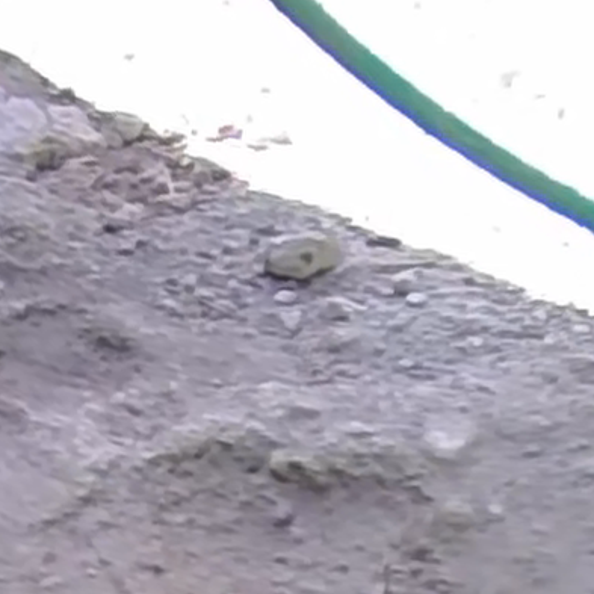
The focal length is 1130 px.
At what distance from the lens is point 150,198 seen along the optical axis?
1.196 metres

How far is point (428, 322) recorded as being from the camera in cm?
88.9

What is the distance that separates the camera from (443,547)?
0.688m

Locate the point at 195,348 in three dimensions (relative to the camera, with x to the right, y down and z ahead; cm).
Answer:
(-7.6, 3.9, 84.4)

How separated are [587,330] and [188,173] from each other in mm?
506

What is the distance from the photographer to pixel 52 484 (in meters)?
0.709

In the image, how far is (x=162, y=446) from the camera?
0.743 m

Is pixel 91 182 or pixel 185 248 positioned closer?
pixel 185 248

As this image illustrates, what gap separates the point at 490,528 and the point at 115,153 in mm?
744

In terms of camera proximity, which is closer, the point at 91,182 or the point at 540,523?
the point at 540,523

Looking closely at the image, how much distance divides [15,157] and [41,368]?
457 mm

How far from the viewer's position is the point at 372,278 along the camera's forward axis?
0.941 m

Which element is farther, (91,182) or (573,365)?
(91,182)

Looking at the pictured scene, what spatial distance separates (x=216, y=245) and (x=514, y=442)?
1.158ft

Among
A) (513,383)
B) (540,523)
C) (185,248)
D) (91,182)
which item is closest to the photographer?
(540,523)

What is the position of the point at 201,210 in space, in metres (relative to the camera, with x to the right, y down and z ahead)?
(-0.096, -0.085, 1.127)

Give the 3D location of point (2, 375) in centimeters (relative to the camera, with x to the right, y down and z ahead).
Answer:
(-22.0, 5.8, 82.1)

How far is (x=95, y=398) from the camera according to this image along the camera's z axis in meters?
0.793

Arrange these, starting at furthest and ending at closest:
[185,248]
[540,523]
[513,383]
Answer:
[185,248]
[513,383]
[540,523]

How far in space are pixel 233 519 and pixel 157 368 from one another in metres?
0.152

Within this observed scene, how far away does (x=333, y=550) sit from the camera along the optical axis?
70.1 cm

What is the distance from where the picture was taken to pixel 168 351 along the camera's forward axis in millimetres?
837
